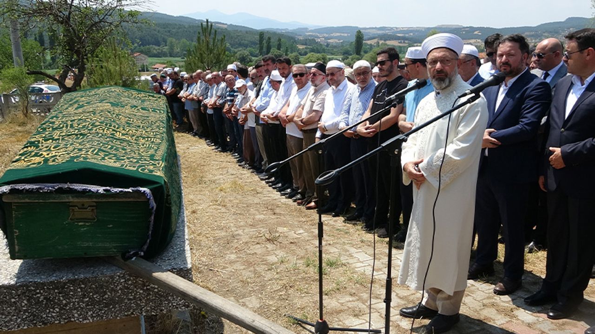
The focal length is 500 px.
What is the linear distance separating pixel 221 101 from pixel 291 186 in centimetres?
425

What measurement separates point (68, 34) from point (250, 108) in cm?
835

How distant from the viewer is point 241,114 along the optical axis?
32.8ft

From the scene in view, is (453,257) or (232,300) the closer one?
(453,257)

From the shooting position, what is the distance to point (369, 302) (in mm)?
3811

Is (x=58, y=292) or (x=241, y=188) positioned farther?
(x=241, y=188)

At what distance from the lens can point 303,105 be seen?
721 centimetres

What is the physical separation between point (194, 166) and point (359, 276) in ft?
21.0

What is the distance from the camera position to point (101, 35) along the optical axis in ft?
48.5

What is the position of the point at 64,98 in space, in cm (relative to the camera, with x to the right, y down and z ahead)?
(-247, -73, 534)

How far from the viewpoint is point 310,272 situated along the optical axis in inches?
179

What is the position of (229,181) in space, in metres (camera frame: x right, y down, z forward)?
(-1.19, 0.25, 8.85)

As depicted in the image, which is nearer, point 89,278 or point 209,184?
point 89,278

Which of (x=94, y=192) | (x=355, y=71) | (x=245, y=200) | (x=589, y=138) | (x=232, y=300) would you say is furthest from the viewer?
(x=245, y=200)

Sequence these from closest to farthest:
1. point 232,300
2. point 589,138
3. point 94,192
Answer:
point 94,192
point 589,138
point 232,300

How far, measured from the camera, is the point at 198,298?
282 centimetres

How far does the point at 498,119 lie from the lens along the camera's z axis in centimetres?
404

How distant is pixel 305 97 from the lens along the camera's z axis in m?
7.32

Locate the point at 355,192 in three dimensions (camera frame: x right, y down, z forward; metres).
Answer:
(0.77, 0.34, 6.73)

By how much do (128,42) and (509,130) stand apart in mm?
13628

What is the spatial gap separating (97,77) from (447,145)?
381 inches

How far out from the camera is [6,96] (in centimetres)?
1647

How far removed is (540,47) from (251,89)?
20.2 feet
